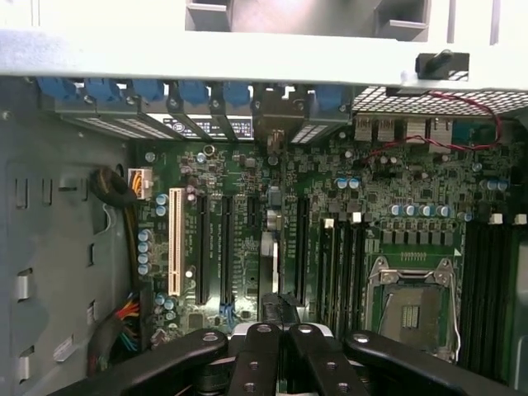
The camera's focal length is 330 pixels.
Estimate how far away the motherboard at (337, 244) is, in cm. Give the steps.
Real span ~ 27.4 cm
Edges: (137, 241), (465, 246)
Span in the image = sqrt((465 - 137)**2 + (246 - 241)**2) = 328 px
Depth = focal length * real span / span in the image = 330 * 27.4 / 328 = 27.6 cm
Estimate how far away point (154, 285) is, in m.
0.268
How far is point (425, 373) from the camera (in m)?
0.084
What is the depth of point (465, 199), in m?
0.271
